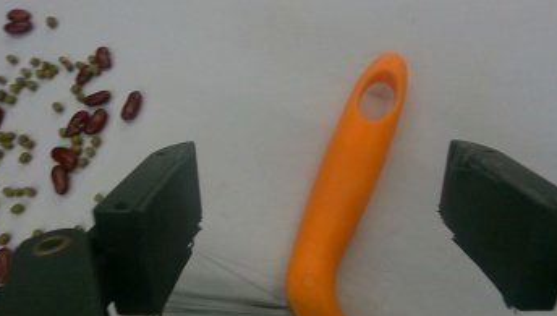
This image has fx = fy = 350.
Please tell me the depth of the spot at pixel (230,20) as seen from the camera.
It's about 19.2 cm away.
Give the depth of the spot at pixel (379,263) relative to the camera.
The depth is 14.3 cm.
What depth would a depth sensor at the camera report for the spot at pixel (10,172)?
Around 17.7 cm.
